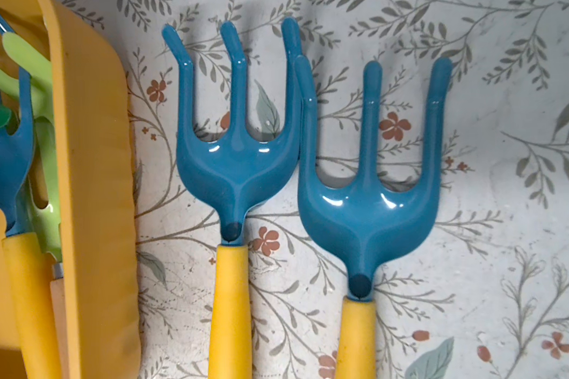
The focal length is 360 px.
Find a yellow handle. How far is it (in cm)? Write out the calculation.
Pixel: (232, 314)
Opposite edges: (209, 347), (252, 347)
Span in pixels = 252 - 209 = 43 px
Physical span ≈ 2.3 cm
Distance = focal length * physical span / span in pixels = 360 * 2.3 / 43 = 19.3 cm
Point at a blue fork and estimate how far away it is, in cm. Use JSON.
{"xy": [236, 171], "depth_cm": 20.4}
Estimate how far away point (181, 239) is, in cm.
22.3
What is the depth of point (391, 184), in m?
0.193
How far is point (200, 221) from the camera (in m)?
0.219
